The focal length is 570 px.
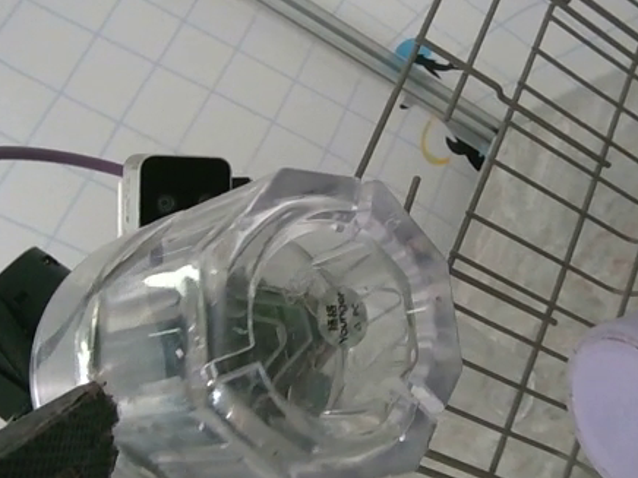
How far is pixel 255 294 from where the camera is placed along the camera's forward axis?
0.114 meters

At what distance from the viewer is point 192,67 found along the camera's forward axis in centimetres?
75.0

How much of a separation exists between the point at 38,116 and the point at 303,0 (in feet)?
1.181

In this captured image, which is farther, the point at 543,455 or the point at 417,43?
the point at 543,455

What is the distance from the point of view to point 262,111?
30.37 inches

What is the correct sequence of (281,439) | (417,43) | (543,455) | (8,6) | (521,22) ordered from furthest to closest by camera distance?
(8,6) → (521,22) → (543,455) → (417,43) → (281,439)

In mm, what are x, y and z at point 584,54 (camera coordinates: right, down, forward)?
(298, -207, 604)

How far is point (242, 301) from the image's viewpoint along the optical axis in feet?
0.367

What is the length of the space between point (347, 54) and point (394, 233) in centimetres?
70.6

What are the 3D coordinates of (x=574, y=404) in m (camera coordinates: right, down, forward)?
(0.096, 0.063, 0.211)

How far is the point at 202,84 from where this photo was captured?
753mm

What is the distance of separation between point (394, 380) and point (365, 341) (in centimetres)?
1.1

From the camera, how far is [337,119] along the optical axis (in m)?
0.797

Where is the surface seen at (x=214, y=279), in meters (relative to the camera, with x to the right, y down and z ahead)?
(-0.019, 0.007, 0.110)

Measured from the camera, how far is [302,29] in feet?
2.571

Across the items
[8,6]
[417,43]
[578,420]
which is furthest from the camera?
[8,6]

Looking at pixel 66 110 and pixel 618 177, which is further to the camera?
pixel 66 110

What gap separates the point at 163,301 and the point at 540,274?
0.490 metres

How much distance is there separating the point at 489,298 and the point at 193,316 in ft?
1.773

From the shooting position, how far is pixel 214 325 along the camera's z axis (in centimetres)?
10.9

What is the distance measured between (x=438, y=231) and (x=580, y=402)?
0.628m

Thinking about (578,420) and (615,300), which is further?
(615,300)

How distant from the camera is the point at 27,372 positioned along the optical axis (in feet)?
0.949
